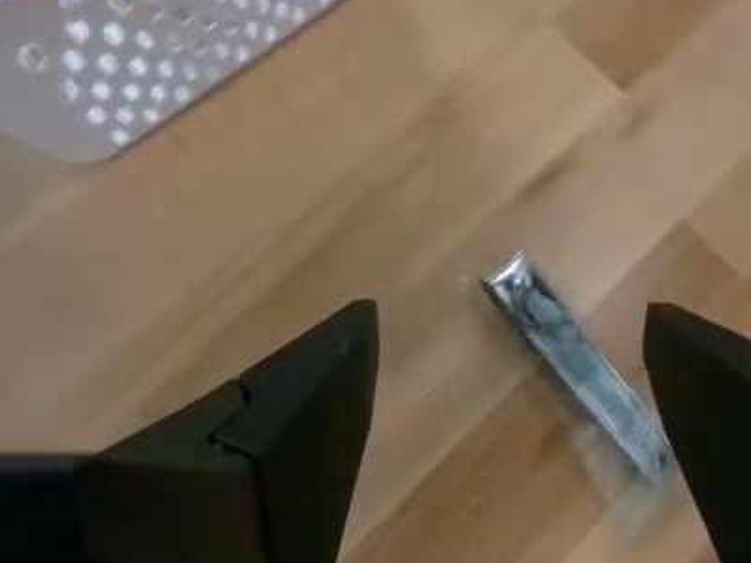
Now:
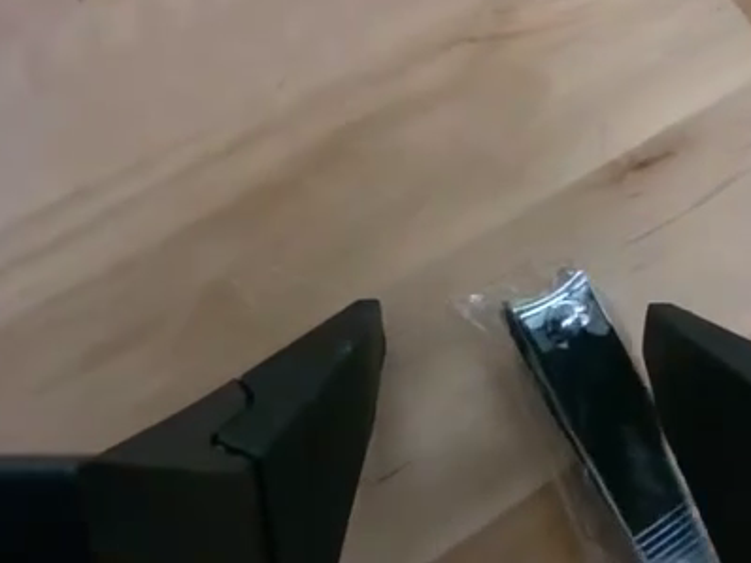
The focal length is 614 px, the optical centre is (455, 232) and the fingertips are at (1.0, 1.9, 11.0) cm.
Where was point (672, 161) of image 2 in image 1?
[566, 173]
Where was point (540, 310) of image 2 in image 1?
[501, 278]
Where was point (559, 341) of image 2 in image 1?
[515, 294]
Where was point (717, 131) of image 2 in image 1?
[592, 146]
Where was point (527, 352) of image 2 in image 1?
[498, 304]
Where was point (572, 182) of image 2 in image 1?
[509, 197]
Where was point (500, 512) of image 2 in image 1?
[497, 403]
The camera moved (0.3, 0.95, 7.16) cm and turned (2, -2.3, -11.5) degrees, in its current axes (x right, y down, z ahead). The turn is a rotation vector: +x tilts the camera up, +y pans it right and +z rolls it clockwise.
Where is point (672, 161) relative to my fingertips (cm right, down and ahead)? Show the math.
Match in image 1: (566, 173)
Lens distortion: small
With the camera's turn undone = (566, 173) rotated by (-2, 2.3, 11.5) degrees = (599, 220)
Parallax in x = 599 - 672 = -73 px
Pixels from centre = 599 - 455 = 144 px
Depth = (focal length · move right - pixels from centre · move ahead) / parallax = (614 · 0.3 - 144 · 7.16) / (-73) = (184.2 - 1031.04) / (-73) = -846.84 / (-73) = 11.6 cm
Right of the camera = (x - centre x) · depth / focal length = (672 - 455) · 11.6 / 614 = 4.1 cm
Down from the camera = (y - centre y) · depth / focal length = (161 - 232) · 11.6 / 614 = -1.3 cm
From the fingertips = (right, down, depth) - fingertips = (4.1, -1.3, 11.6) - (1.0, 1.9, 11.0) = (3.1, -3.2, 0.6) cm
Is that point where the fingertips would close? no
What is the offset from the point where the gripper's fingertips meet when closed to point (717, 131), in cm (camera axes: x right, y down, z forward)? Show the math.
Match in image 1: (592, 146)
Lens distortion: small
With the camera's turn undone = (592, 146) rotated by (-2, 2.3, 11.5) degrees = (630, 198)
Parallax in x = 630 - 717 = -87 px
Pixels from centre = 630 - 455 = 175 px
Depth = (focal length · move right - pixels from centre · move ahead) / parallax = (614 · 0.3 - 175 · 7.16) / (-87) = (184.2 - 1253) / (-87) = -1068.8 / (-87) = 12.3 cm
Right of the camera = (x - centre x) · depth / focal length = (717 - 455) · 12.3 / 614 = 5.2 cm
Down from the camera = (y - centre y) · depth / focal length = (131 - 232) · 12.3 / 614 = -2.0 cm
From the fingertips = (right, down, depth) - fingertips = (5.2, -2.0, 12.3) - (1.0, 1.9, 11.0) = (4.2, -3.9, 1.3) cm
Is that point where the fingertips would close? no
